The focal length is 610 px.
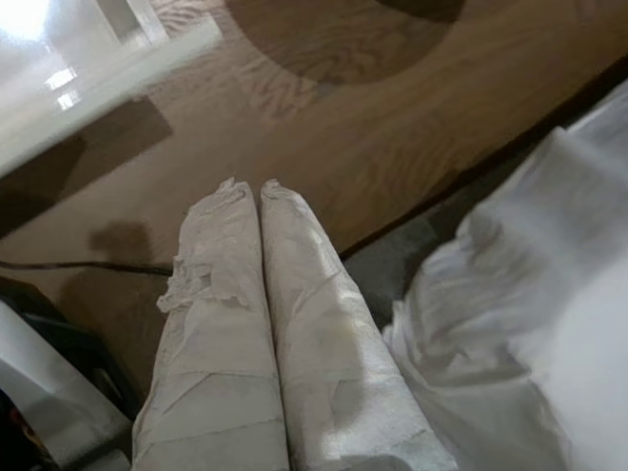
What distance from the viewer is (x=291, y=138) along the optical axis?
112.1 centimetres

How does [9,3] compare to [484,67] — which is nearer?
[9,3]

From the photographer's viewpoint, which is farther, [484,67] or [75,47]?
[484,67]

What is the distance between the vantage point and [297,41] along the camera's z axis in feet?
3.586

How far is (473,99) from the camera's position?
1264mm

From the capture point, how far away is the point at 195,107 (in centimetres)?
104.1

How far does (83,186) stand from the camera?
3.264 ft

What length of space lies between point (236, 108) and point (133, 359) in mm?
480

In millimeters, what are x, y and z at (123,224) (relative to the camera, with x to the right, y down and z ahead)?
(-328, -21, 1028)

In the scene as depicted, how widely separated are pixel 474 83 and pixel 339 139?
300 millimetres

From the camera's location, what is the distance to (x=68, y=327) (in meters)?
0.835

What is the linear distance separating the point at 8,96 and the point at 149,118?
1.624 ft

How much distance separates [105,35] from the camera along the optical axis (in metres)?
0.547

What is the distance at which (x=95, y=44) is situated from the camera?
0.547 meters

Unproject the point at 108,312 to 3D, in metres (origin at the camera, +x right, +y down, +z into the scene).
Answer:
(-0.359, 0.135, 1.042)

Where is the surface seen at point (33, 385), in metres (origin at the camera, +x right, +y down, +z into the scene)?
(-0.361, 0.195, 0.749)

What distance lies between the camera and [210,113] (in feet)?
3.451

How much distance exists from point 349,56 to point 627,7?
0.617 meters

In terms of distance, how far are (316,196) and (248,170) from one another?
135mm

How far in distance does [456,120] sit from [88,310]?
0.779 m
